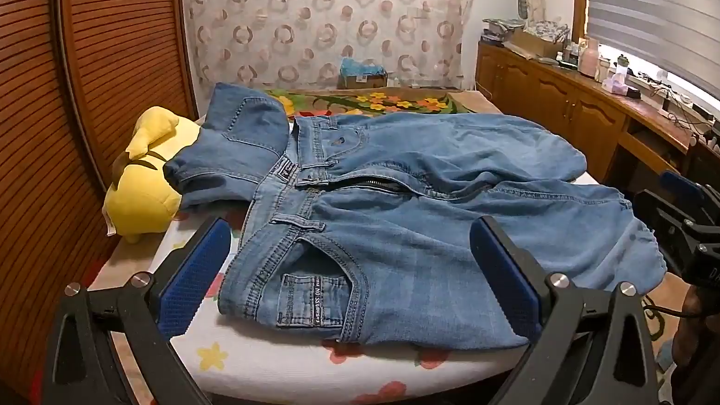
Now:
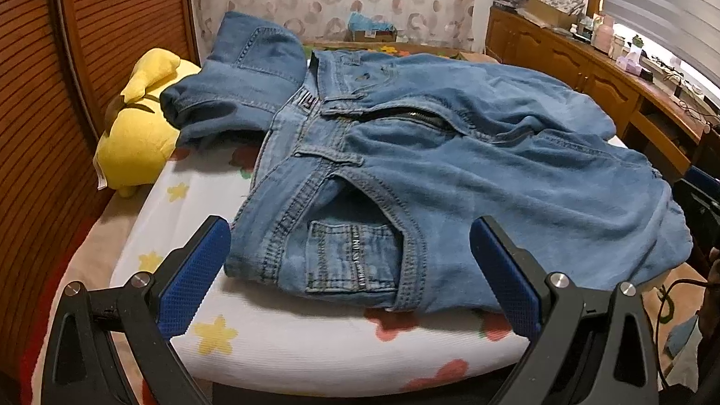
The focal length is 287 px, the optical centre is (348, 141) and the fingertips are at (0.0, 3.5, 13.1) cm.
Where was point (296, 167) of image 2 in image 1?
[271, 233]
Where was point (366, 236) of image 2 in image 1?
[326, 285]
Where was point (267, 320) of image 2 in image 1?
[250, 346]
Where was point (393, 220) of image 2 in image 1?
[347, 273]
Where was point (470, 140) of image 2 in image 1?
[426, 200]
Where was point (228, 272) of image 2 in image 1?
[221, 310]
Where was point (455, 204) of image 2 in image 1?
[400, 259]
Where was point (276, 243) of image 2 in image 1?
[255, 290]
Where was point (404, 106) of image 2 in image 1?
[364, 176]
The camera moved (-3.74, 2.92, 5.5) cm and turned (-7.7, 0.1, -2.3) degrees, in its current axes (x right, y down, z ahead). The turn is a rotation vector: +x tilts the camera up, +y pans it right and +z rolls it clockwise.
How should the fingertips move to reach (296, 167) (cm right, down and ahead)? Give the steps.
In image 1: (271, 233)
Lens distortion: too large to triangulate
Depth by eye ~ 20.9 cm
Right of the camera = (x - centre x) * depth / focal length = (296 - 348) * 20.9 / 287 = -3.8 cm
Down from the camera = (y - centre y) * depth / focal length = (167 - 141) * 20.9 / 287 = 1.9 cm
Offset = (right, down, depth) - fingertips = (-3.8, 1.9, 20.9) - (0.0, 3.5, 13.1) = (-3.8, -1.6, 7.8) cm
Between the fingers? no
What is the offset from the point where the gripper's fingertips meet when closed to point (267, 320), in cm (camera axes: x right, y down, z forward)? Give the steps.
In image 1: (250, 346)
Lens distortion: too large to triangulate
Depth by eye ~ 14.4 cm
Right of the camera ~ -4.9 cm
Down from the camera ~ 10.9 cm
Offset = (right, down, depth) - fingertips = (-4.9, 10.9, 14.4) - (0.0, 3.5, 13.1) = (-4.9, 7.4, 1.3) cm
Between the fingers? no
